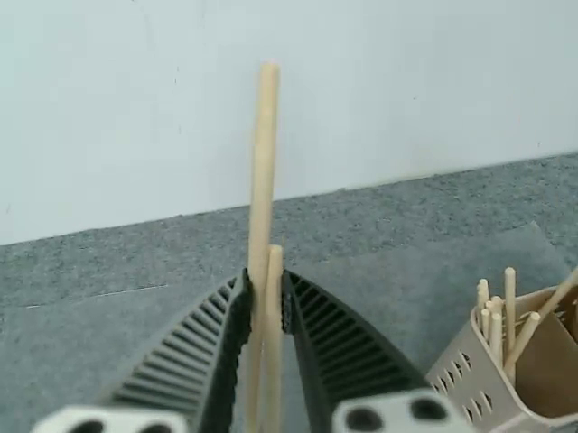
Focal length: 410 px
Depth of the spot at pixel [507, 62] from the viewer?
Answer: 0.464 m, roughly.
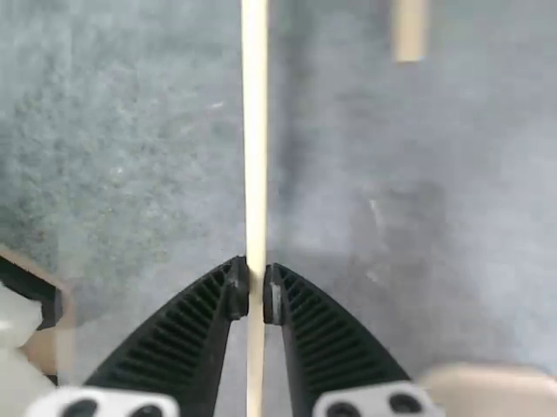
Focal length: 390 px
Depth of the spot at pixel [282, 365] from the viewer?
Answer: 0.180 m, roughly.
